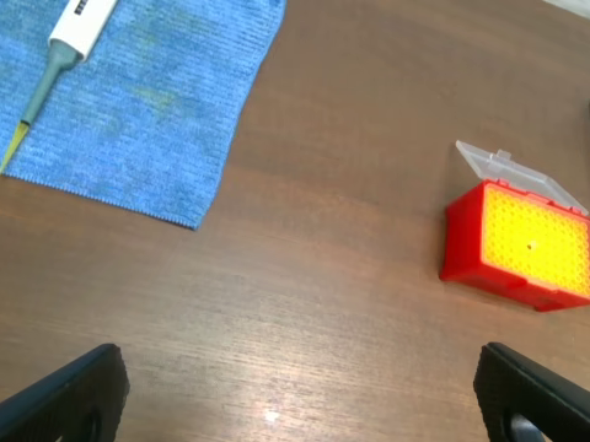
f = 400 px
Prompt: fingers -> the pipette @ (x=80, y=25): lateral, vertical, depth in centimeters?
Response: Shift 20.3 cm left, 7.4 cm up and 30.1 cm forward.

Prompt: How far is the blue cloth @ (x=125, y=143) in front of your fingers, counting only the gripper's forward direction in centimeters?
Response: 25.7 cm in the pointing direction.

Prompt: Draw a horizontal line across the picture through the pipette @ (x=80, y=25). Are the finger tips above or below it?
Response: The finger tips appear below the pipette @ (x=80, y=25) in the picture.

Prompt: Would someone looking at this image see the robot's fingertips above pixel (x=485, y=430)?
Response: Yes.

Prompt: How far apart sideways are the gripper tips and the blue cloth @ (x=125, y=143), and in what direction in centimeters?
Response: Should be 15.9 cm left.

